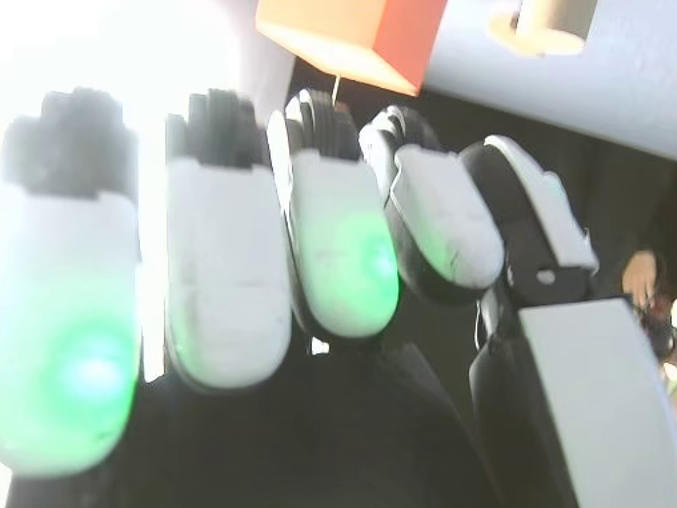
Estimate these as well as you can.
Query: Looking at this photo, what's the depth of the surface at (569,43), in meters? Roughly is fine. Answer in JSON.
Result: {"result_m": 0.23}
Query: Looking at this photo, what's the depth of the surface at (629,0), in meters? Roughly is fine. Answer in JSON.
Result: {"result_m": 0.29}
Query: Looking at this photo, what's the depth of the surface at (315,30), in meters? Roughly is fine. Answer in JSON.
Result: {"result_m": 0.29}
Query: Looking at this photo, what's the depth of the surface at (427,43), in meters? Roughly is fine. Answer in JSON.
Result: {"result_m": 0.35}
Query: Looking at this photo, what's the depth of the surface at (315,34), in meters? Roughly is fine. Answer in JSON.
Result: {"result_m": 0.29}
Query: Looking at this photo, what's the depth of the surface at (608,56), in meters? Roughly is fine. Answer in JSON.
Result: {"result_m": 0.38}
